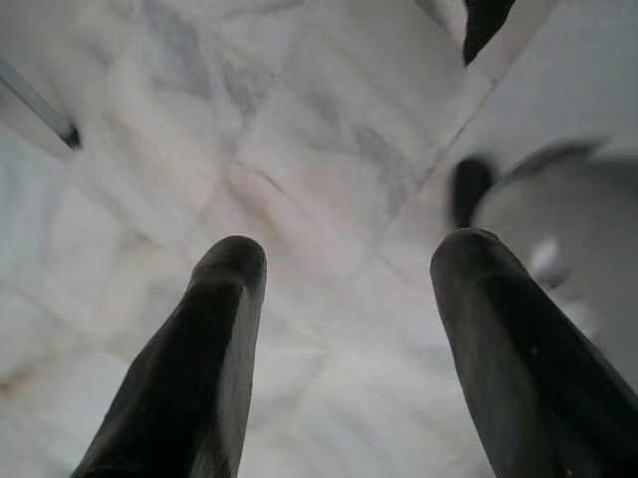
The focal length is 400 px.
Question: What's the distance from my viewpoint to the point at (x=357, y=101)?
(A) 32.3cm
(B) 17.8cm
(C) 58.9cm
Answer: C

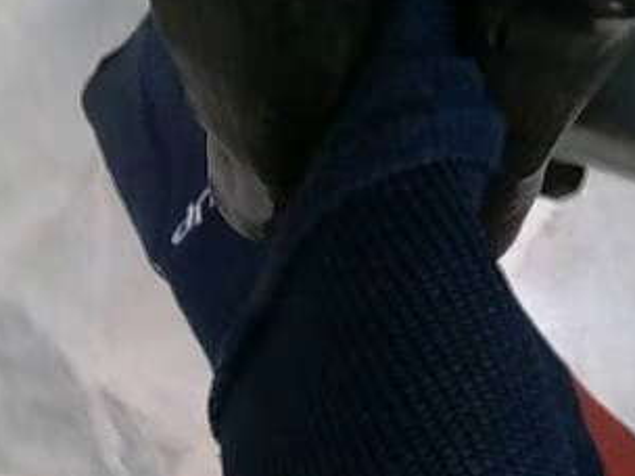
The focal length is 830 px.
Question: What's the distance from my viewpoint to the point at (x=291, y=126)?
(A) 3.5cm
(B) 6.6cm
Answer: B

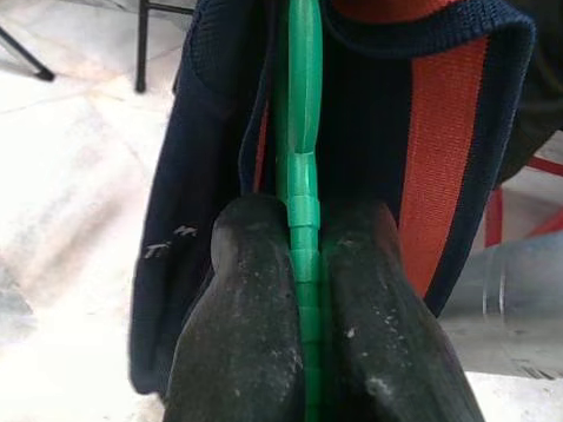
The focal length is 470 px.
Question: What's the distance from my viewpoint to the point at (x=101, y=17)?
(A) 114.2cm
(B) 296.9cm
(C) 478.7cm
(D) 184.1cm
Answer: A

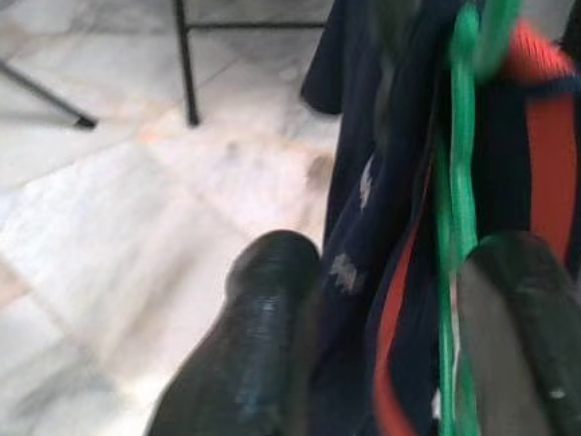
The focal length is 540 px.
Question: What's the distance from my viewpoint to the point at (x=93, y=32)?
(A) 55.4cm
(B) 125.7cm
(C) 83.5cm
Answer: B

